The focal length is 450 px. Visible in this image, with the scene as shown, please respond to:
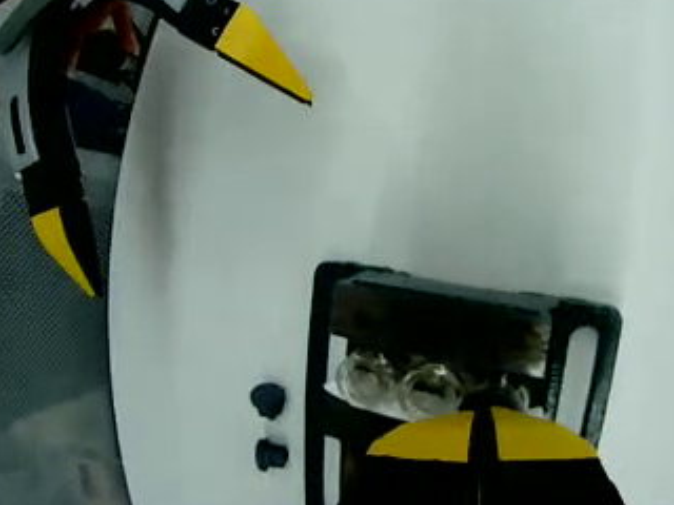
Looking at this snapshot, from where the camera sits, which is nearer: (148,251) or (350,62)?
(350,62)

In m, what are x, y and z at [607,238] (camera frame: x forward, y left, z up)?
(0.157, -0.108, 0.004)

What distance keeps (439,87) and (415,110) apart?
1.5 centimetres

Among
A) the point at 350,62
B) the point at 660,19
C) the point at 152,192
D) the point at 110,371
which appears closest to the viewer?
the point at 660,19

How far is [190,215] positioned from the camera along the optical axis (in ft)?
0.854

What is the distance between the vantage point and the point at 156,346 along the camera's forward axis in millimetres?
279

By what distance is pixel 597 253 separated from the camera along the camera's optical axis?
15.9 cm

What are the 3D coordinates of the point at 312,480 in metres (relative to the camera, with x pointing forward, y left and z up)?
(0.222, 0.021, -0.122)

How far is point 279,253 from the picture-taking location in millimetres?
229

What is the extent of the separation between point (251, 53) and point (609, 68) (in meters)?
0.152

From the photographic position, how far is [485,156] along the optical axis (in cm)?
18.1

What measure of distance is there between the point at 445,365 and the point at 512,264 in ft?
0.195

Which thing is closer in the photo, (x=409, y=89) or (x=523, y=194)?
(x=523, y=194)

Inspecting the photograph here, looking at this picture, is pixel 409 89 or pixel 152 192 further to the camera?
pixel 152 192

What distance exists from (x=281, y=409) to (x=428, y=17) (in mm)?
211

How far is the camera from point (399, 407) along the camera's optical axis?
0.484 ft

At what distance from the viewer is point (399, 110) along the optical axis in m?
0.199

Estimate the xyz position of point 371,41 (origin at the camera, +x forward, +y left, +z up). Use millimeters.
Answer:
(206, -13, 105)

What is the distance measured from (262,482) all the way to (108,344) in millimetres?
182

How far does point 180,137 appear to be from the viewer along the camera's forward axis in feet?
0.878

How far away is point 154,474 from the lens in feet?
0.966

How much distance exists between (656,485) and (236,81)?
1.000ft

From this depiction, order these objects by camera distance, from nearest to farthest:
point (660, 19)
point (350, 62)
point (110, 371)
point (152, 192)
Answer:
1. point (660, 19)
2. point (350, 62)
3. point (152, 192)
4. point (110, 371)
